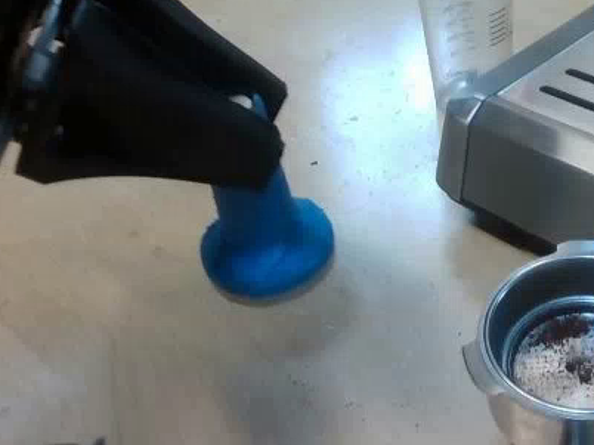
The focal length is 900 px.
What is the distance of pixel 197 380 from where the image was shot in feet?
1.172

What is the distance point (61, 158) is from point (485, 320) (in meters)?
0.134

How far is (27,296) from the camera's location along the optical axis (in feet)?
1.389

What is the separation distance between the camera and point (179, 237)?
434 mm

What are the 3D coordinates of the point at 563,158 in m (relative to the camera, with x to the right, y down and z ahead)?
(0.099, -0.024, 0.332)

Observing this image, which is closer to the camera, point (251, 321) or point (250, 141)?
point (250, 141)

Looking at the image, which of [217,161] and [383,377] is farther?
[383,377]

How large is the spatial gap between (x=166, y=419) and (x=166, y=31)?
0.143 m

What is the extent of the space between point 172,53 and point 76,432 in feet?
0.489

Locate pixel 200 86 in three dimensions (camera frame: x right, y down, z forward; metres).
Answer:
(-0.031, -0.044, 0.300)

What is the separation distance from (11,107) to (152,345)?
14.7 centimetres

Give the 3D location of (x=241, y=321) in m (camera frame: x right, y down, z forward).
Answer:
(-0.023, 0.042, 0.379)

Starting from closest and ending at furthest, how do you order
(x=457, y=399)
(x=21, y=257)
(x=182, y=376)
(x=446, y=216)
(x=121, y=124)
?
(x=121, y=124), (x=457, y=399), (x=182, y=376), (x=446, y=216), (x=21, y=257)

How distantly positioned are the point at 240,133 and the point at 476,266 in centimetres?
13.6

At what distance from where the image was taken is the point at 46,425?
357mm

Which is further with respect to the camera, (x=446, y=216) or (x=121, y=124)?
(x=446, y=216)

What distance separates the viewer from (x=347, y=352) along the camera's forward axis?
1.150 feet

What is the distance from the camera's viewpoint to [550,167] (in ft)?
1.103

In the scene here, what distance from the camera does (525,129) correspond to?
0.348 metres

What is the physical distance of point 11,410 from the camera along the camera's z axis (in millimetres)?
367

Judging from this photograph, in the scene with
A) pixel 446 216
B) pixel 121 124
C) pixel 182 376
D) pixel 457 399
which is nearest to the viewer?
pixel 121 124

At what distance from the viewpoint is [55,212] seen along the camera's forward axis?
1.553 ft

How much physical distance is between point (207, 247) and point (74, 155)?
7.3 centimetres
